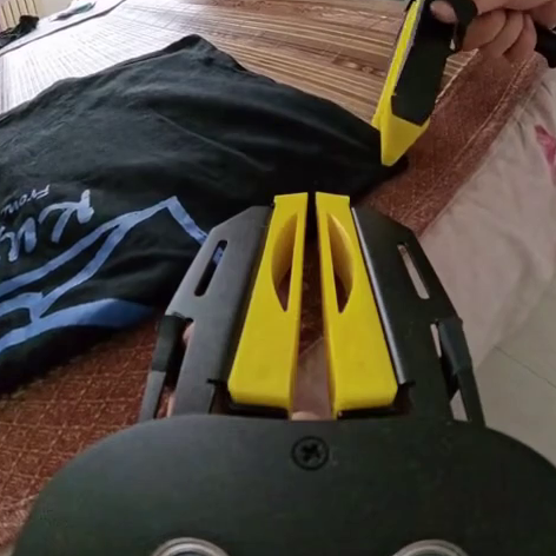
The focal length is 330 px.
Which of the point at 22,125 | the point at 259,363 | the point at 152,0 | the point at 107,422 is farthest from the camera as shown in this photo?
the point at 152,0

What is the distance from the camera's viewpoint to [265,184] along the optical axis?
9.52 inches

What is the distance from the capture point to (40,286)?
0.208 metres

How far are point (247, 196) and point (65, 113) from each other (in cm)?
34.4

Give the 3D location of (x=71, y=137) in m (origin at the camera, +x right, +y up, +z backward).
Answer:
(-0.248, 0.150, -0.328)

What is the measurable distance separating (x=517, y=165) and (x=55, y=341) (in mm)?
459

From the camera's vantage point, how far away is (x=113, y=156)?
11.47 inches

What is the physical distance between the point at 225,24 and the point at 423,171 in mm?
538

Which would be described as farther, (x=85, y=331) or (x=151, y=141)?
(x=151, y=141)

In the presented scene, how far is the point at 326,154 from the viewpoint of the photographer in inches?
9.92

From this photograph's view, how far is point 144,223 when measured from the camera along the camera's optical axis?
0.230m

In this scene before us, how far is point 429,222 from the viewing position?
0.806ft

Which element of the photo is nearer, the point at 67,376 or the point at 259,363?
the point at 259,363

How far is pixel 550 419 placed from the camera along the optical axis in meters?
0.850

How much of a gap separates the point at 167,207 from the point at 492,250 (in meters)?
0.298

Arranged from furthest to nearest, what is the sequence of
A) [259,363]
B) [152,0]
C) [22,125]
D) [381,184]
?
[152,0]
[22,125]
[381,184]
[259,363]

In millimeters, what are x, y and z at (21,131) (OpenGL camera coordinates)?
(-370, 181, -365)

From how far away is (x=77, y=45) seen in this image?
0.655 metres

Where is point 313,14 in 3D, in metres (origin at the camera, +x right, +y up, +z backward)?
(0.058, 0.477, -0.482)

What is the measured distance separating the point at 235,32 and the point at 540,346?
1.344m

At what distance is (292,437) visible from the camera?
57 mm

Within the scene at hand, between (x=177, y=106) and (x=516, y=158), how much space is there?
39.8 centimetres

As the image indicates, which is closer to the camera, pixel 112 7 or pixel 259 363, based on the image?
pixel 259 363
